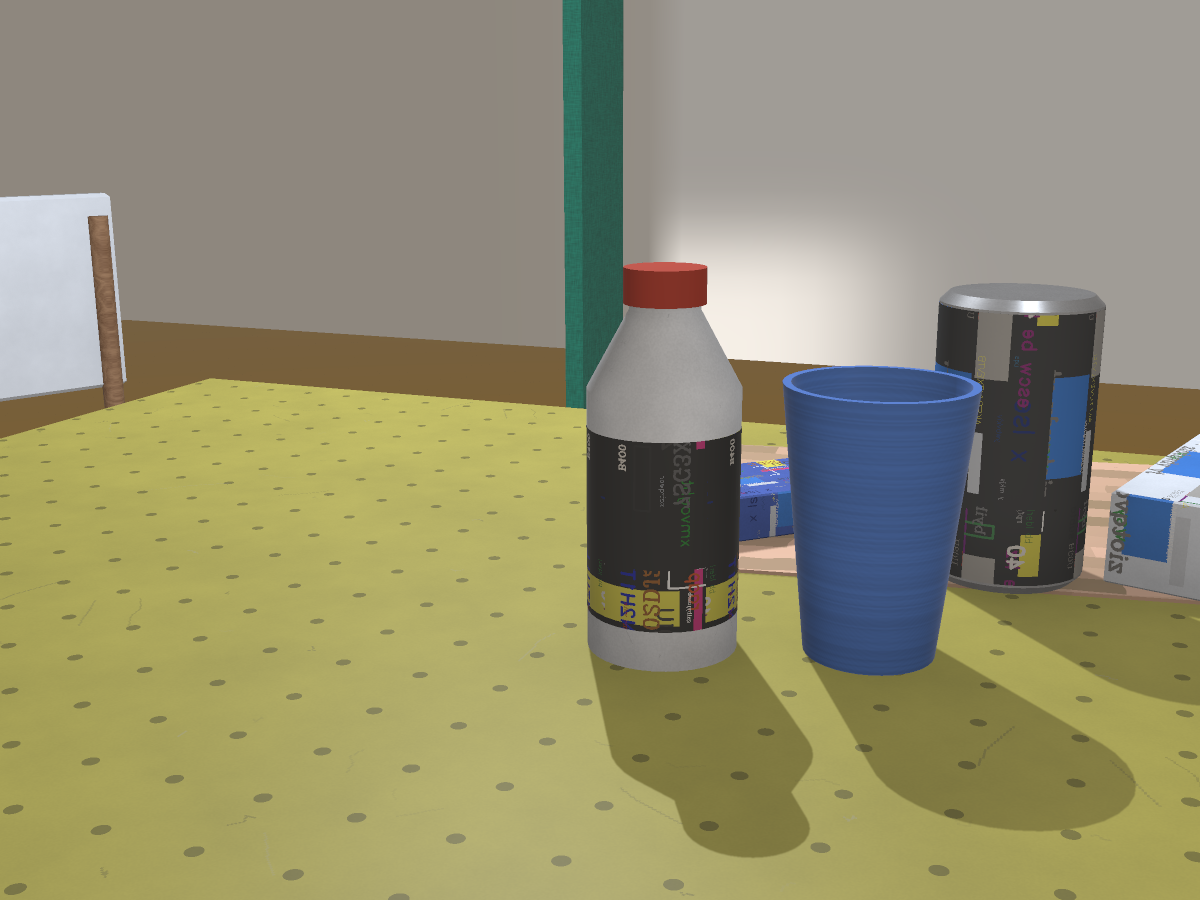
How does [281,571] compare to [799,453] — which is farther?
[281,571]

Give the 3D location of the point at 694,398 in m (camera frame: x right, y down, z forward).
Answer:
(0.033, -0.018, 0.463)

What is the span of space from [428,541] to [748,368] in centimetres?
459.1

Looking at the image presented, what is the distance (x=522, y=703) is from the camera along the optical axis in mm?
460

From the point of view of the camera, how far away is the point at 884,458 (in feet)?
1.487

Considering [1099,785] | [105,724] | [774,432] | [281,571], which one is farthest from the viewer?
[774,432]

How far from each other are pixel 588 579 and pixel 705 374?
0.091 metres

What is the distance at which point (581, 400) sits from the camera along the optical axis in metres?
3.289

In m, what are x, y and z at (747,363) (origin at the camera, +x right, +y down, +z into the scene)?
(0.578, -0.339, 5.266)

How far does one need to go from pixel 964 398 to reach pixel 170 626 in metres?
0.314

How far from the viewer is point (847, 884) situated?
0.351 metres

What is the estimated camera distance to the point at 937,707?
456mm

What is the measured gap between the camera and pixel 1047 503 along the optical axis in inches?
21.45

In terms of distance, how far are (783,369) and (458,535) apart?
15.020 ft

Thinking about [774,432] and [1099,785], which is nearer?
[1099,785]

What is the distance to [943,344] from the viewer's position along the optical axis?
0.556 m

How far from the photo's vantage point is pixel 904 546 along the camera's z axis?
1.524 feet
